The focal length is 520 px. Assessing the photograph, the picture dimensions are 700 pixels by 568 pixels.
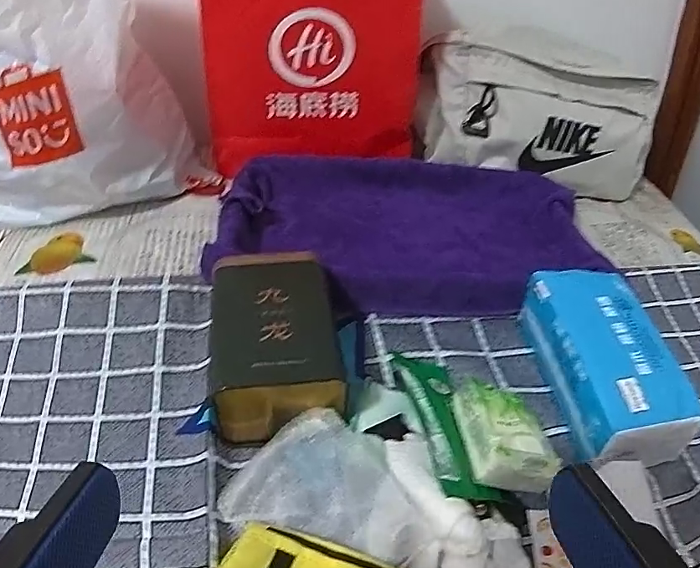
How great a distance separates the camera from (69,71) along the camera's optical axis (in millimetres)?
380

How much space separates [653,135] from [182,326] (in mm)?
835

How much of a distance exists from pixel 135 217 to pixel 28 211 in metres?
0.123

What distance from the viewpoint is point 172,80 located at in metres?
0.611

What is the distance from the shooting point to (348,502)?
0.879 feet

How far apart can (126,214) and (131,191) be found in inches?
1.28

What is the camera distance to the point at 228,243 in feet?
1.369

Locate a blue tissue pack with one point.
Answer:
(604, 363)

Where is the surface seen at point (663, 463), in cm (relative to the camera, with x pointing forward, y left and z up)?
(31.1, -23.3, -12.7)

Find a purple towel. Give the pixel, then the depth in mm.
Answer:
(404, 233), 503 mm

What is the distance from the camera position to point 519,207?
550mm

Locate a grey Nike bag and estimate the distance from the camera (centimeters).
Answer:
[546,116], 55.3 centimeters

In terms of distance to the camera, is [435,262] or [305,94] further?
[305,94]

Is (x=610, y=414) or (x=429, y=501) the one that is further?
(x=610, y=414)

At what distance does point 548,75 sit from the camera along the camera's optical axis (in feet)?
1.818

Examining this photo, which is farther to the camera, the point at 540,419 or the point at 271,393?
the point at 540,419

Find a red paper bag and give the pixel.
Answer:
[311, 58]

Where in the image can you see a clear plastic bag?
[311, 476]

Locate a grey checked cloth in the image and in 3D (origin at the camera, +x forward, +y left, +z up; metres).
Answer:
[52,376], at (0.338, 0.225, -0.067)

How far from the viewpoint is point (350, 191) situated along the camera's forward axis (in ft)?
1.811

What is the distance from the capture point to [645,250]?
536 millimetres

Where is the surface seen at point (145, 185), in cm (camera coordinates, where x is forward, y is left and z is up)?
(49.7, 21.0, 10.5)

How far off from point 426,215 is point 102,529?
0.479m
